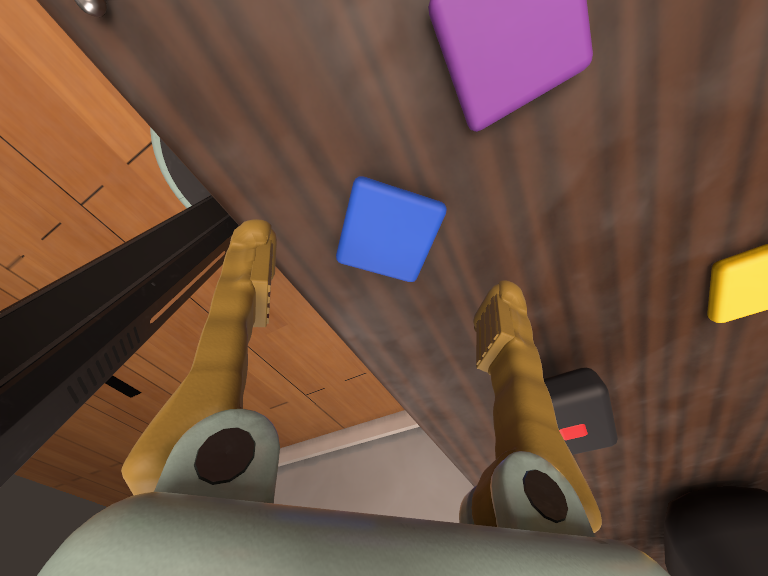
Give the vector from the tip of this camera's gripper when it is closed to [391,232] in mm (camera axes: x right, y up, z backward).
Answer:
(5, 30, -42)

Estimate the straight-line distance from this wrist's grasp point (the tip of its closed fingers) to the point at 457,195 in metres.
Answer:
0.081

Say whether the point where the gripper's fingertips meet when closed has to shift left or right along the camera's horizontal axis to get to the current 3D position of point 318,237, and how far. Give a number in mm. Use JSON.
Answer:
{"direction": "left", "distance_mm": 46}

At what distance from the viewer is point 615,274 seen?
0.677ft

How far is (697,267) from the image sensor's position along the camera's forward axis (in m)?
0.202

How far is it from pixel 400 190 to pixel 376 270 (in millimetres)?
56

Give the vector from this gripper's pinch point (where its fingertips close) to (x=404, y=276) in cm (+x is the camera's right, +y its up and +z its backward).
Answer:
(1.4, 0.3, -6.0)

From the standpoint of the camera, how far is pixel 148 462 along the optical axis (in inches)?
1.89

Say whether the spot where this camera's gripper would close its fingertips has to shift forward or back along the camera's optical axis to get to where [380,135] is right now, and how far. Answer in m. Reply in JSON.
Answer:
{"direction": "forward", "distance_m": 0.022}

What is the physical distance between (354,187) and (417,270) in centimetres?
6.9

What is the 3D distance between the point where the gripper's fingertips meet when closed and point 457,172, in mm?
84

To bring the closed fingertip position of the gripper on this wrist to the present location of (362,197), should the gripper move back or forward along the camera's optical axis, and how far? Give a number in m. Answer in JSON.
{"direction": "forward", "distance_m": 0.030}

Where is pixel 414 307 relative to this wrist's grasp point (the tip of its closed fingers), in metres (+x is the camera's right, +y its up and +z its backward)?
(0.025, -0.021, -0.091)

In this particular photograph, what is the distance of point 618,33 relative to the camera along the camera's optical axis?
13.2 cm

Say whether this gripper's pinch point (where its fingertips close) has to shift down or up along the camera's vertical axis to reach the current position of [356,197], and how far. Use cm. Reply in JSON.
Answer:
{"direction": "up", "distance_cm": 4.8}

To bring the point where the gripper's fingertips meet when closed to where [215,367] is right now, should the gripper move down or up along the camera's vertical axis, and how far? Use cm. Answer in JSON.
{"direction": "down", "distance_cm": 2.4}

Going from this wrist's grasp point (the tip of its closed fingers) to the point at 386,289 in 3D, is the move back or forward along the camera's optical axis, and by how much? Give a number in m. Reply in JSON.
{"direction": "forward", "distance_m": 0.082}

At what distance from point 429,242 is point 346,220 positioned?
5.5cm

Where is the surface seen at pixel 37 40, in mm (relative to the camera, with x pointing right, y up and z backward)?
(-874, 624, -703)

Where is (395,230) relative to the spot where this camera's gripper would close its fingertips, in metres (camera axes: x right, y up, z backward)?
(0.007, 0.031, -0.041)
